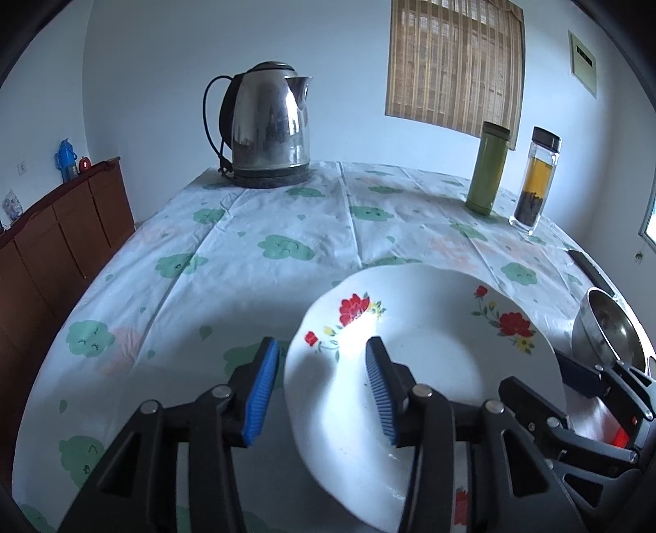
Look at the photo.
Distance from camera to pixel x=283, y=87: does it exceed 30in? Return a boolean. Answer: False
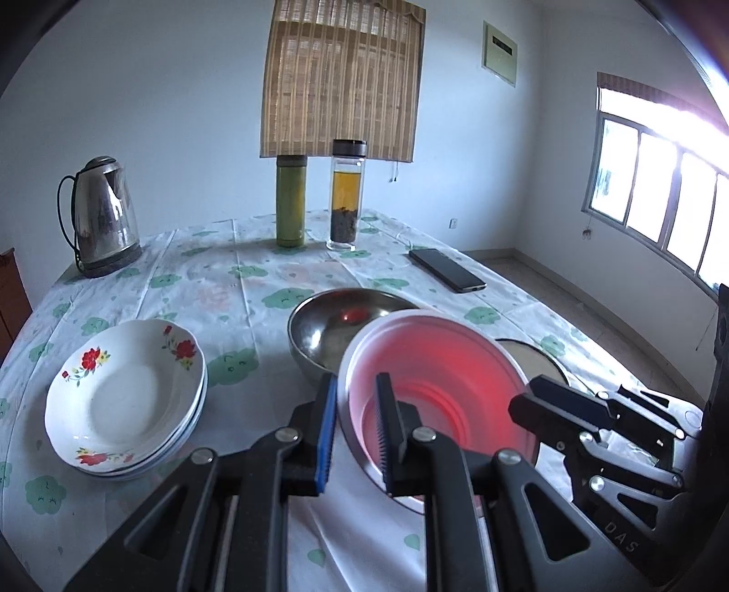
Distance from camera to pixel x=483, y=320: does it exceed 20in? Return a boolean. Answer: False
